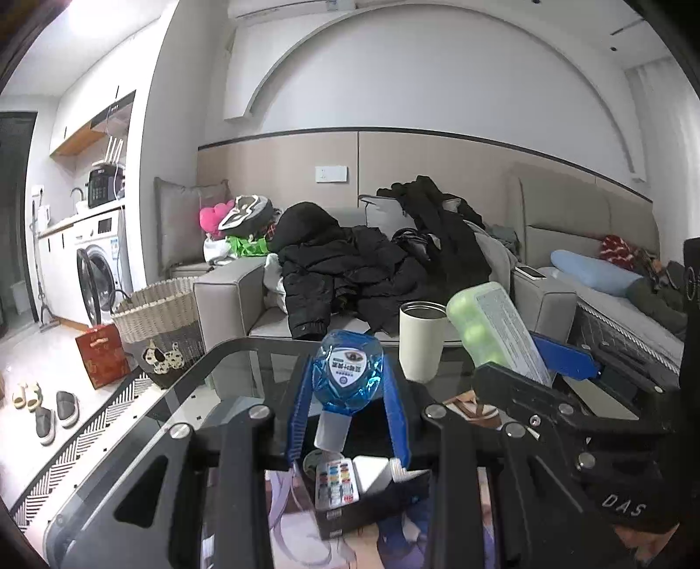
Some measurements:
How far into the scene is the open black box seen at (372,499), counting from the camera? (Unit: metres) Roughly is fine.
Roughly 0.17 m.
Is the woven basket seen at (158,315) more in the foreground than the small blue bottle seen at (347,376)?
No
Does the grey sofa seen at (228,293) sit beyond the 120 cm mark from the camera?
No
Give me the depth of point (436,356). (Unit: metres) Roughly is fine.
About 0.42 m from the camera.
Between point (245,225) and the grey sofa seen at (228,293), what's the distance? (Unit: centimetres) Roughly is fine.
Roughly 53 cm.
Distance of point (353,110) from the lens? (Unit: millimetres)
Somewhere near 1258 mm.
